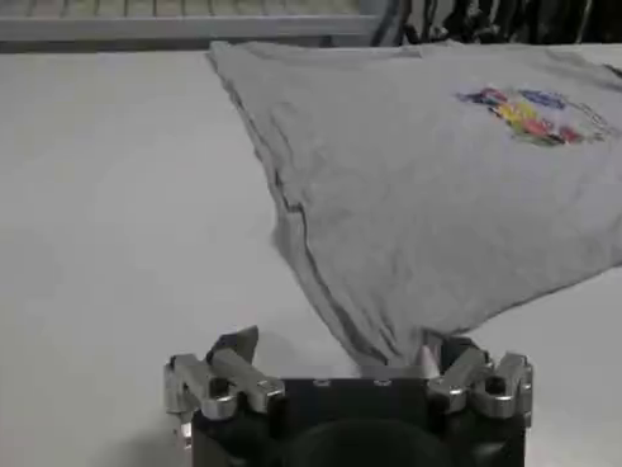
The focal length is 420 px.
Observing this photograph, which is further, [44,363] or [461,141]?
[461,141]

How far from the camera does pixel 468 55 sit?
562 millimetres

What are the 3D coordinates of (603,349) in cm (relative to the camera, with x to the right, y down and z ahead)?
(16.6, 6.6, 23.1)

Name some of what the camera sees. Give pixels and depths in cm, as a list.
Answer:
- shirt (470, 202): 32.2 cm

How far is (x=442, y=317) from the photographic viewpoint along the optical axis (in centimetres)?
23.6

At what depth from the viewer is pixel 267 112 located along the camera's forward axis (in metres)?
0.404

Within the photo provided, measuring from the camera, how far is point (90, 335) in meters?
0.217

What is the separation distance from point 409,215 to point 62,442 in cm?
24.2

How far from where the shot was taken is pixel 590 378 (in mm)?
217

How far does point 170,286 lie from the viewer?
0.244 metres

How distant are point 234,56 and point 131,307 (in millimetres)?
367

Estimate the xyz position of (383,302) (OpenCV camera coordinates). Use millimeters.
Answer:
(42, 40, 242)

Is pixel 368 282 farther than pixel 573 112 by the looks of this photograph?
No

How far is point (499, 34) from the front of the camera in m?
1.235

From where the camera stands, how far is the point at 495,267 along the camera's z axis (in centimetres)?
27.2

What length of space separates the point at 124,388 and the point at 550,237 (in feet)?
0.945

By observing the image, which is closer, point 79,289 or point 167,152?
point 79,289

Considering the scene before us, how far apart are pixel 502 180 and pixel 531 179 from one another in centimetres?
2.8
